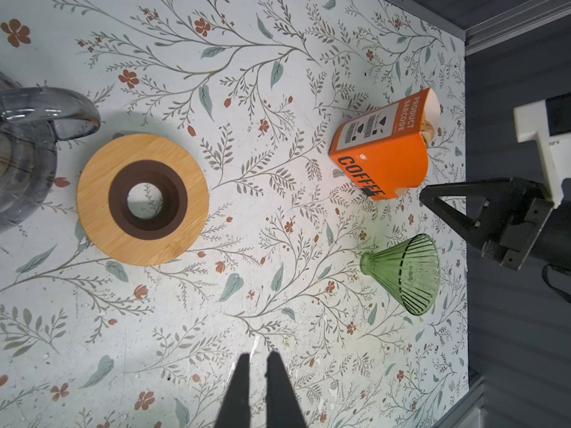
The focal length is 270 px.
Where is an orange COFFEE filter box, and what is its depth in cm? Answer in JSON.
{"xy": [379, 145], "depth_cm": 30.0}
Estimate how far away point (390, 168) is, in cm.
32.3
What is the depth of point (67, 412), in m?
0.215
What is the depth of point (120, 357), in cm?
23.5
